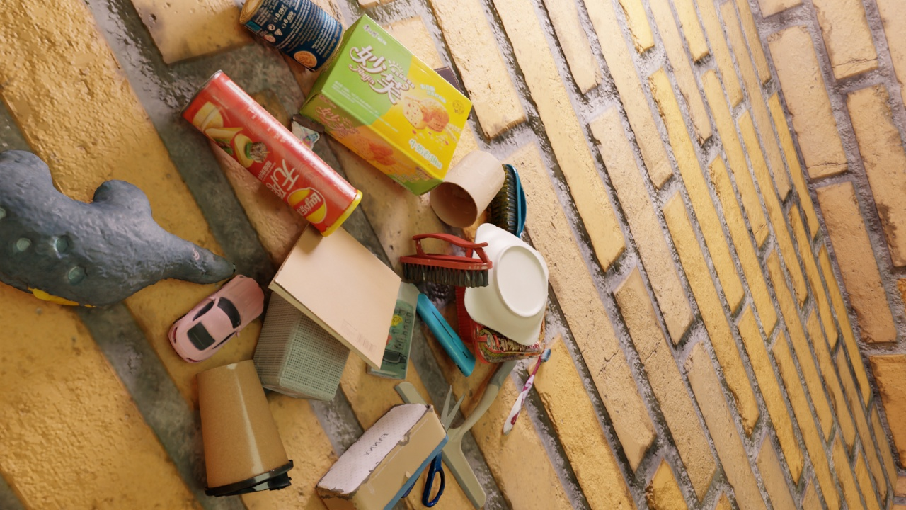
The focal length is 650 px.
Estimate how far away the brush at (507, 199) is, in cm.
109.9
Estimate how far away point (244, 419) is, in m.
0.650
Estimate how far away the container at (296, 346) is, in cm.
76.3
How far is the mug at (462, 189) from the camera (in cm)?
101.4
